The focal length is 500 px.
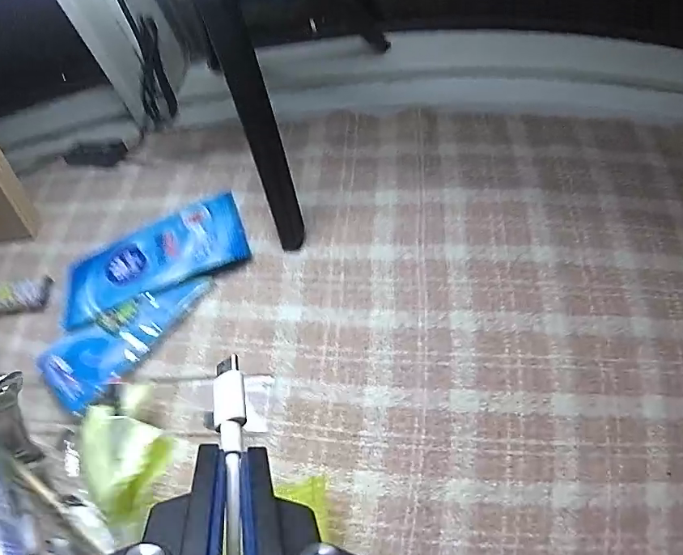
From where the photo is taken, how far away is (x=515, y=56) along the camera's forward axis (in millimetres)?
330

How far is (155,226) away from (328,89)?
0.165 metres

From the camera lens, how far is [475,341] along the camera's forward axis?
23.1cm

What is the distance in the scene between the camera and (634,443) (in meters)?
0.188

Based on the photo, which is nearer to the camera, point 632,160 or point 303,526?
point 303,526

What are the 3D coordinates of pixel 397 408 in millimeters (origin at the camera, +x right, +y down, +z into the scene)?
(27, 58, 219)

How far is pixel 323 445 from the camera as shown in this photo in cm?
21.4

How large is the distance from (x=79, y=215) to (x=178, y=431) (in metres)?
0.207

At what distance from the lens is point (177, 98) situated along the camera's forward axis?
38.2 centimetres

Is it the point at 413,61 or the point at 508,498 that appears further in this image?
the point at 413,61

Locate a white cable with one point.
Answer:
(231, 405)

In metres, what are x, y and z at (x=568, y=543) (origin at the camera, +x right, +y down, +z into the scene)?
(0.101, 0.104, 0.171)

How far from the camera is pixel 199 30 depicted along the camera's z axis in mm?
355

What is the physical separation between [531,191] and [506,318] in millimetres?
87

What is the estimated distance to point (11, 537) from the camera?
7.00 inches

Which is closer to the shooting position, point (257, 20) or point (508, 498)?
point (508, 498)

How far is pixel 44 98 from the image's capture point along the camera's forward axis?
16.29 inches

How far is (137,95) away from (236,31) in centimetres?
17.3
